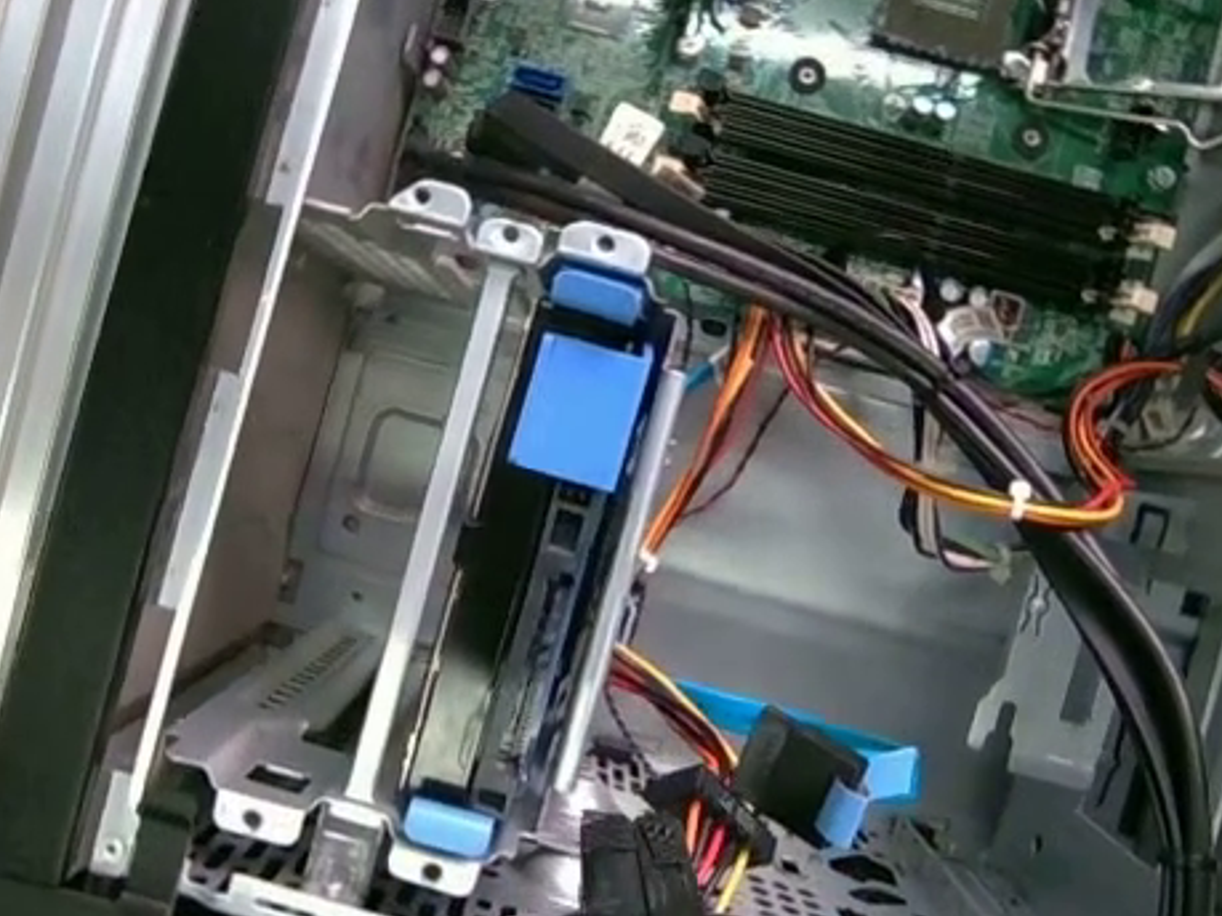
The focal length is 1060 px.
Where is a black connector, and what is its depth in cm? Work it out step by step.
Position in the image: (792, 765)
Opposite edges: (744, 751), (833, 795)
Span in the image = sqrt((833 - 744)**2 + (795 - 751)**2) = 99 px
Actual span ~ 1.4 cm
Depth = focal length * actual span / span in the image = 1060 * 1.4 / 99 = 15.0 cm
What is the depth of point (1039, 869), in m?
0.312
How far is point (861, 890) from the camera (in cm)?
28.9
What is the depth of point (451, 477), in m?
0.202
